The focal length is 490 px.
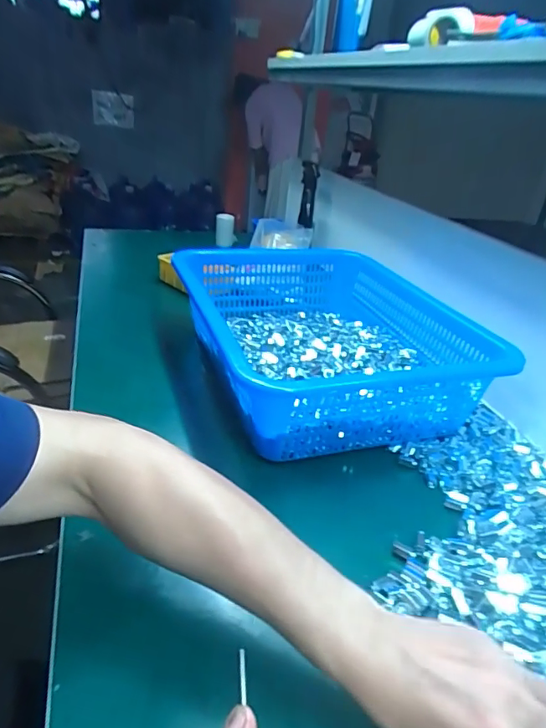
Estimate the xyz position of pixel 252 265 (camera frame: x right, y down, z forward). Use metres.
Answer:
(-0.036, -0.171, 0.846)

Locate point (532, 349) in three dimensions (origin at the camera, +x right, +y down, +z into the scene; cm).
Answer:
(35.3, -2.0, 66.5)

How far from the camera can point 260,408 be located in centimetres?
53.2

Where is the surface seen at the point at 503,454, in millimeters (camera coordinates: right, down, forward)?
(282, 111, 597)

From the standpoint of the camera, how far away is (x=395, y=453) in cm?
59.9

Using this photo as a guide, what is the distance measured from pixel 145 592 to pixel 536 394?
0.54 m

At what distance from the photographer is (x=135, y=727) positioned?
0.33 meters

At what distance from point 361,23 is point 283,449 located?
0.99 meters

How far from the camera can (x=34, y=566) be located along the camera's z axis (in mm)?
1221

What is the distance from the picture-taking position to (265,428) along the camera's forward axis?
0.52 m

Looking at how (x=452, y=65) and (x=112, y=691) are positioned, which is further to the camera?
(x=452, y=65)

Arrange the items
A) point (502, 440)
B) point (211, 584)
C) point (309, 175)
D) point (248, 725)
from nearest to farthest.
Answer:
point (248, 725) → point (211, 584) → point (502, 440) → point (309, 175)

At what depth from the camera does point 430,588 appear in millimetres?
411

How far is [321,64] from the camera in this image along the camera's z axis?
87.9 cm

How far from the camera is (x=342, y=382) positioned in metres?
0.48

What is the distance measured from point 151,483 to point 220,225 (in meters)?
1.03

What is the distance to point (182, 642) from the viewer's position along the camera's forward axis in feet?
1.25

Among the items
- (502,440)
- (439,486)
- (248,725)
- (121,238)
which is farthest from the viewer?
(121,238)

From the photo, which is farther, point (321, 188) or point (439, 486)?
point (321, 188)

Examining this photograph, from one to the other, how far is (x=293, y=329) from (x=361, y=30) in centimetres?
78.6

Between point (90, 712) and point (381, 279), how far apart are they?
27.98 inches

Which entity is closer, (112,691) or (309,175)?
(112,691)

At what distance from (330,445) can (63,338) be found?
109.3 cm
